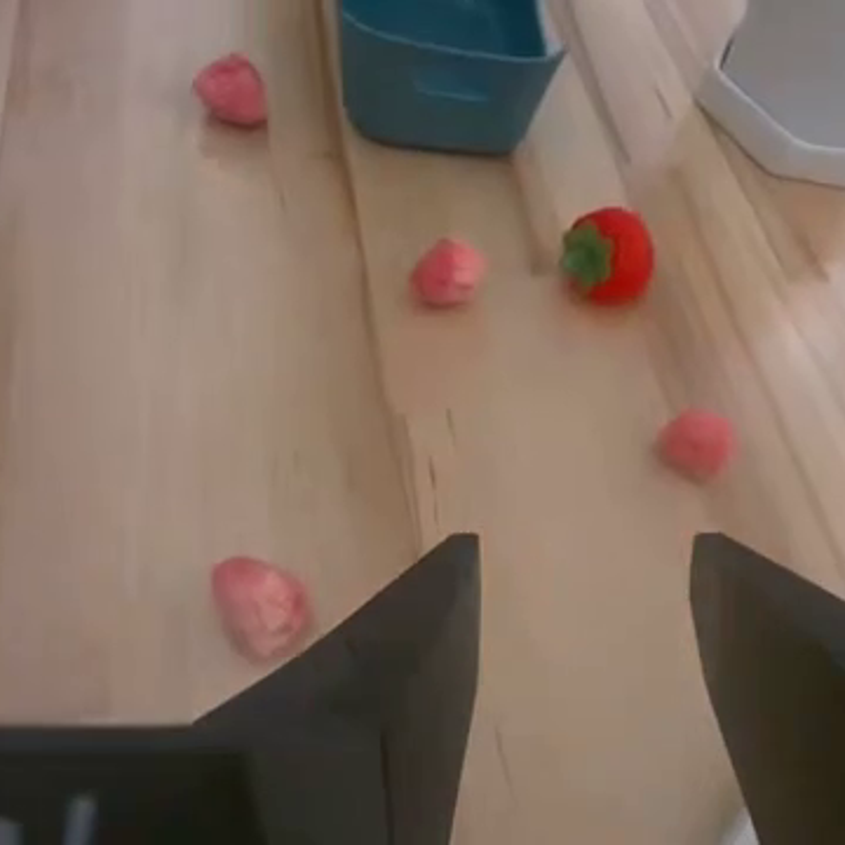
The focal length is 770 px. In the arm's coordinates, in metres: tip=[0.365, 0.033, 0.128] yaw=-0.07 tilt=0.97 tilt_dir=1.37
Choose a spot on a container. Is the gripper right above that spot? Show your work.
Container: pixel (444, 57)
Spot straight below the gripper: (467, 757)
Gap right in the image ≈ -0.031 m
Gap up in the image ≈ 0.253 m
Image right, in the arm's axes = (cos(yaw), sin(yaw)) = (cos(-0.07), sin(-0.07)) = (0.998, -0.070)
Image up, in the arm's axes = (-sin(yaw), cos(yaw)) = (0.070, 0.998)
Move = gap right × image right + gap up × image up = -0.031 × (0.998, -0.070) + 0.253 × (0.070, 0.998) = (-0.013, 0.255) m
Target = tip + move = (0.365, 0.033) + (-0.013, 0.255) = (0.352, 0.288) m
Length of the move = √((-0.013)² + 0.255²) = 0.255 m
Lined up (within 0.02 m)? 0.255 ≥ 0.02, so no
